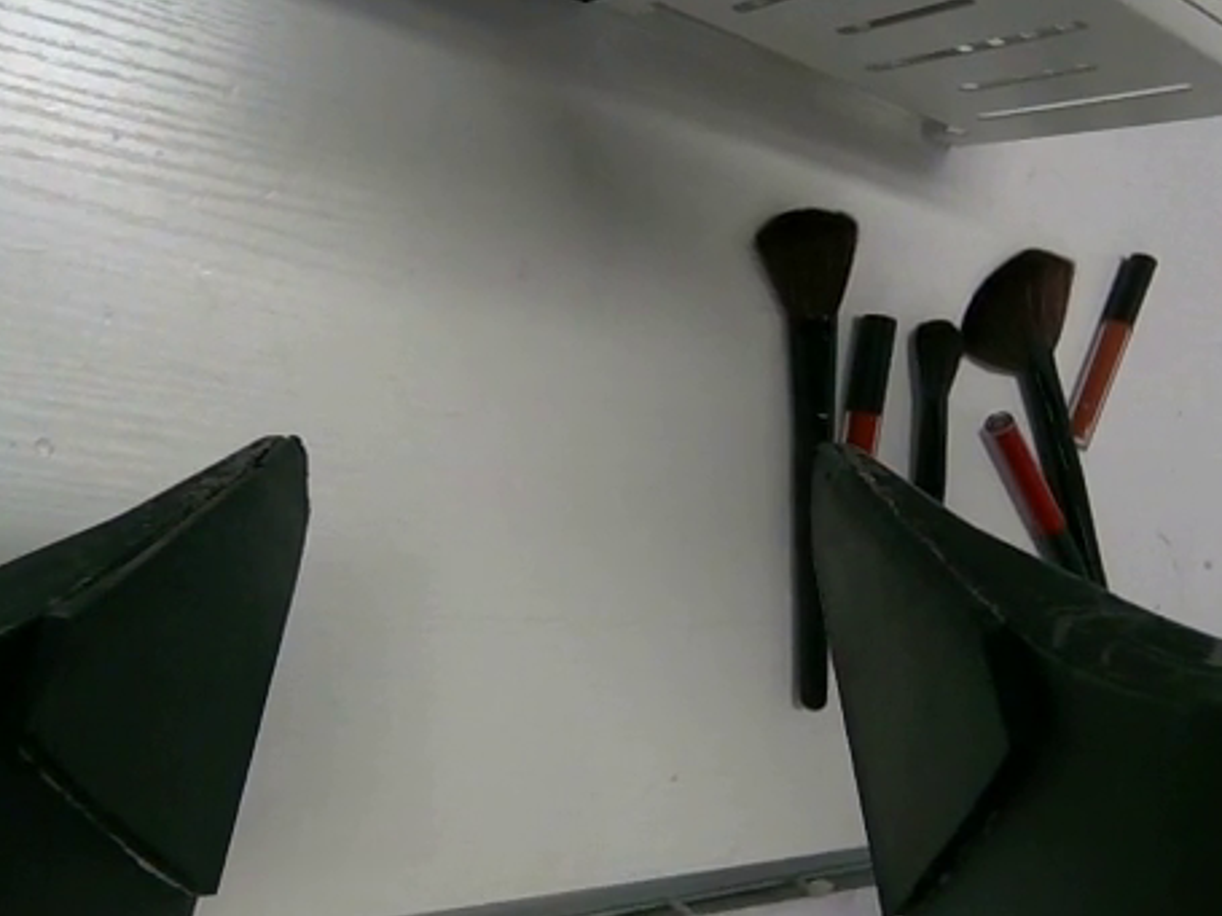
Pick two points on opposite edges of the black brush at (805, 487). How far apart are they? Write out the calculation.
Actual size ≈ 19.0 cm
Edge pixels: (805, 210), (805, 707)
Size in the image = 707 - 210 = 497 px
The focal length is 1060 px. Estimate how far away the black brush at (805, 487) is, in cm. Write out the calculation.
Distance from the camera = focal length · actual size / size in the image = 1060 · 19.0 / 497 = 40.5 cm
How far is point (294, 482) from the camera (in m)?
0.147
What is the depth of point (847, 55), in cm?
35.0
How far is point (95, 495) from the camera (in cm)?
26.5
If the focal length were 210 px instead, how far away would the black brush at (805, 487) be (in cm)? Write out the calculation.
Distance from the camera = focal length · actual size / size in the image = 210 · 19.0 / 497 = 8.0 cm
